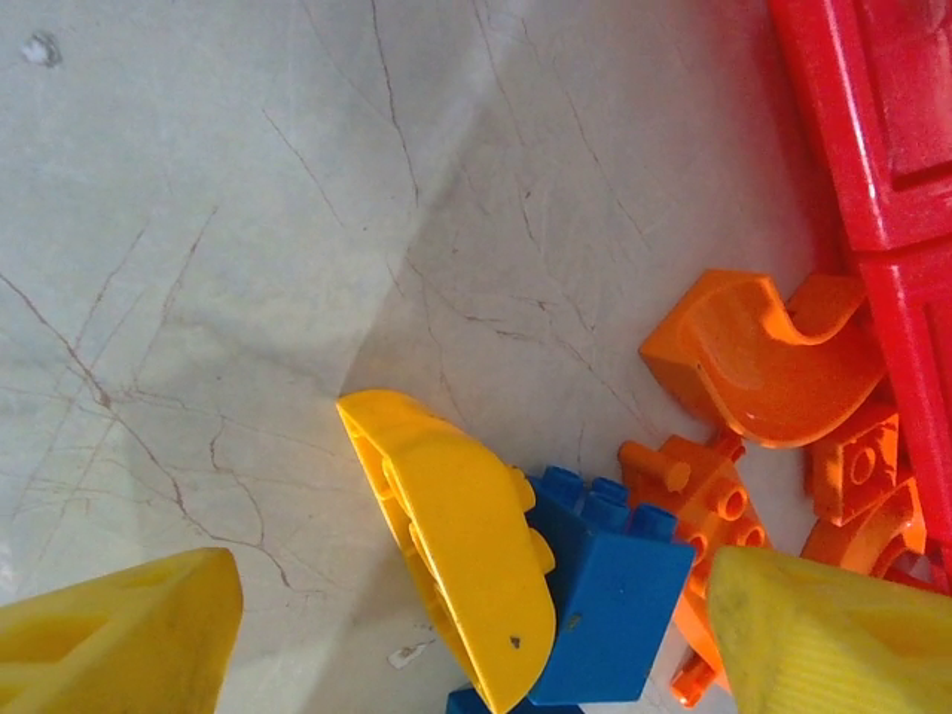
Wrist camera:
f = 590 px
Is the gripper positioned left of the blue brick at (610, 580)? Format: JSON
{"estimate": true}
Which way must the yellow brick at (445, 536) move to reach the blue brick at (610, 580), left or right? Format: JSON
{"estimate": "right"}
To decrease the distance from the blue brick at (610, 580), which vertical direction in the image should the gripper take? Format: JSON
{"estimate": "down"}
